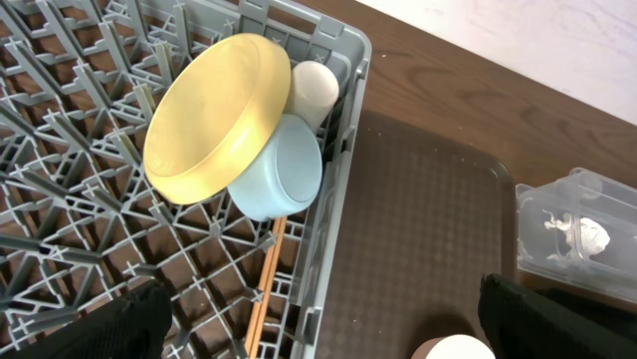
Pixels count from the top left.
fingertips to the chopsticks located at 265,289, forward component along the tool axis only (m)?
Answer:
0.190
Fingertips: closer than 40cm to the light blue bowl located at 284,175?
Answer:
yes
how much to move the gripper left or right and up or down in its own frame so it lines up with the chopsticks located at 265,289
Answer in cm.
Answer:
left: 6.0, down: 18.7
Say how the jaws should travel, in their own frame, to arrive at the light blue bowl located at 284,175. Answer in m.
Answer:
left: 0.035, down: 0.060, forward: 0.209
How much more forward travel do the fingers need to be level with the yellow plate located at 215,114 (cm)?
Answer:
19.9
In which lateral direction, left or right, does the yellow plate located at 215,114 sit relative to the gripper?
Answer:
left
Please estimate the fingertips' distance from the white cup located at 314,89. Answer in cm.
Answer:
28.1
